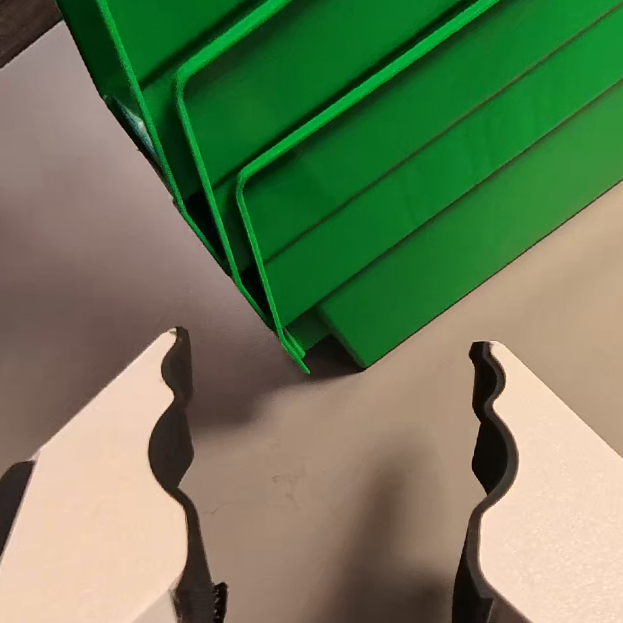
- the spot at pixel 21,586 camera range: 6.7 cm
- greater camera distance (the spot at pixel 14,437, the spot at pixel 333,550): the spot at pixel 14,437
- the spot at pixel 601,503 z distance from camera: 7.9 cm
